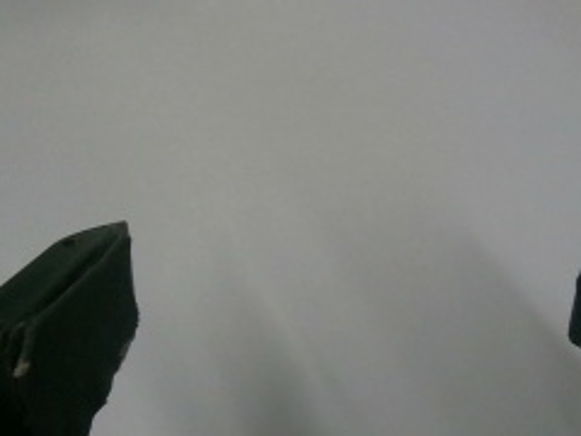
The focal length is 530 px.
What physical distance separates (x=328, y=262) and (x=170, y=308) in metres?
0.058

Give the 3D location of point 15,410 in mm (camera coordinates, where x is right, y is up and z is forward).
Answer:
(-32, -22, 61)

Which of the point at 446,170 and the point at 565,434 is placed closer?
the point at 565,434

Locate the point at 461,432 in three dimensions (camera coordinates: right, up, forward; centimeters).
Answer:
(5.1, -6.4, 15.4)

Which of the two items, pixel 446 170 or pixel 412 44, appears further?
pixel 412 44

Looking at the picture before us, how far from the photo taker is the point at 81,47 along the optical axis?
28.0 cm

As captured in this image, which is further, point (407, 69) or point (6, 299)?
point (407, 69)

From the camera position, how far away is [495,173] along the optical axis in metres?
0.212

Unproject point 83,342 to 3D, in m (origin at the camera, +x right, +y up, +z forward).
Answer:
(-0.029, -0.017, 0.073)

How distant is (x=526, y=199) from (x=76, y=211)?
0.179 m

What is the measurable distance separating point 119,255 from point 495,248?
0.488 feet

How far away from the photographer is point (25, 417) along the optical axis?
0.202 ft

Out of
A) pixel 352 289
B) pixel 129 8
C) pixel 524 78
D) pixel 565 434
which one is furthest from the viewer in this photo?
pixel 129 8

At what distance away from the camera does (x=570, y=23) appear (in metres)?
0.269

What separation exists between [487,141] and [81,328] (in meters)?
0.193

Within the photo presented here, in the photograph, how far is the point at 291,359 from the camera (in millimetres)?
171

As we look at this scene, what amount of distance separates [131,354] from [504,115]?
7.19 inches

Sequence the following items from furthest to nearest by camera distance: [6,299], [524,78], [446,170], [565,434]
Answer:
[524,78] > [446,170] > [565,434] > [6,299]

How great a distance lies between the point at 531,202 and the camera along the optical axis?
0.202 metres

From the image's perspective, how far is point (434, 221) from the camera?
0.200 metres

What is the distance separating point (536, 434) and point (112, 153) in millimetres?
193

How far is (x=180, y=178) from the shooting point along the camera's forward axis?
0.220 meters

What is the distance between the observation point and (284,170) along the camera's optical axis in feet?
0.719
